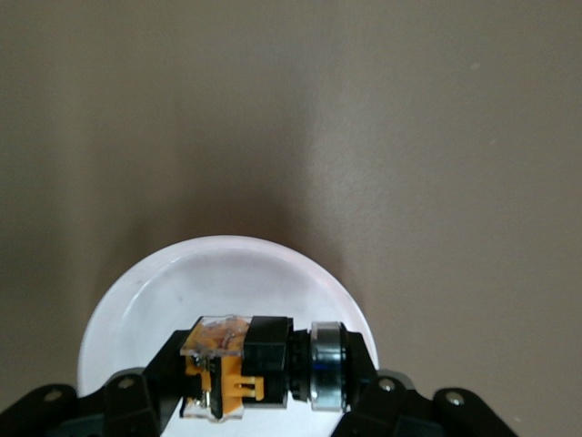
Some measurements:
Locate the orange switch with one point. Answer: (236,367)
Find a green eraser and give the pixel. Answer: No green eraser in view
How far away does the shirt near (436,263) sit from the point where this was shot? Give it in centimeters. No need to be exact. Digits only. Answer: Can't see any shirt
